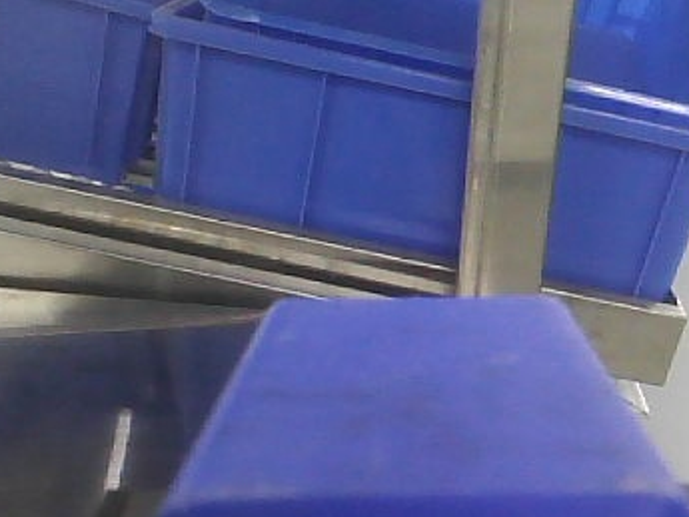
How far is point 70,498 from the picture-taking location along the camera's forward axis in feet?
1.75

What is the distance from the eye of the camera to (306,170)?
0.80m

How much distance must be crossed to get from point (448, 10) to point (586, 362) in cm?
97.7

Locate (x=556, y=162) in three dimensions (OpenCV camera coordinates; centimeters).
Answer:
(15.4, -7.0, 71.0)

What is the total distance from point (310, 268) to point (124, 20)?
25.1cm

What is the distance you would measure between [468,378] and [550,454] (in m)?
0.02

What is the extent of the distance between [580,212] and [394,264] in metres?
0.16

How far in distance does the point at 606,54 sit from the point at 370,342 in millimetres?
1003

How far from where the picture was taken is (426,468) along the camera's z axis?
76mm

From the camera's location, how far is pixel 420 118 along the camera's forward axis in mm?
774

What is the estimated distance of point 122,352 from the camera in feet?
2.27

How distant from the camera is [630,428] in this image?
8.2 centimetres

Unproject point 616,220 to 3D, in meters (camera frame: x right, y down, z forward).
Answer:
(0.222, -0.032, 0.792)

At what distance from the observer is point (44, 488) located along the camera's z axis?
0.54 meters

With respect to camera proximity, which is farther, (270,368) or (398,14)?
(398,14)

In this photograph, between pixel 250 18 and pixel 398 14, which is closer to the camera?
pixel 250 18

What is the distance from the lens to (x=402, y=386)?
0.09 m

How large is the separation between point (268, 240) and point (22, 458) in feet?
0.94

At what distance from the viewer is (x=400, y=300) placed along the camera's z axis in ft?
0.39

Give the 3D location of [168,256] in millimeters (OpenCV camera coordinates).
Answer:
(-137, -2, 788)

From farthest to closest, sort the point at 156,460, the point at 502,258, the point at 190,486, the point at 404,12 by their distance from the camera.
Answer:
1. the point at 404,12
2. the point at 502,258
3. the point at 156,460
4. the point at 190,486

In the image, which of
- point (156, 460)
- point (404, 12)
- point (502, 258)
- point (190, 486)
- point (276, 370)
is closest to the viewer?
point (190, 486)

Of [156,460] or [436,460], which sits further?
[156,460]
